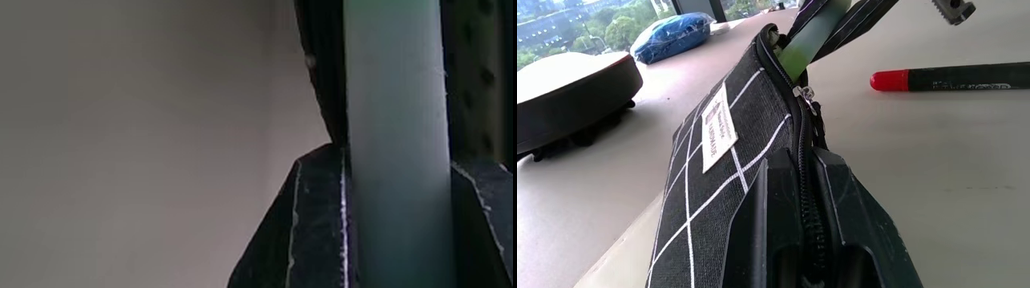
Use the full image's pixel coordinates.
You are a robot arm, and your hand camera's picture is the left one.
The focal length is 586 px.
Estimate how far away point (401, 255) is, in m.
0.077
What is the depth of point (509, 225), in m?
0.068
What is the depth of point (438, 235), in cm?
7.8
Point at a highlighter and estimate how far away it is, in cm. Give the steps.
Location: (396, 235)
Endpoints: (348, 122), (446, 117)
Apparent size = √((446 - 348)² + (122 - 117)²) = 98 px
Physical size ≈ 1.4 cm
Distance from the camera = focal length · physical size / apparent size = 586 · 1.4 / 98 = 8.4 cm
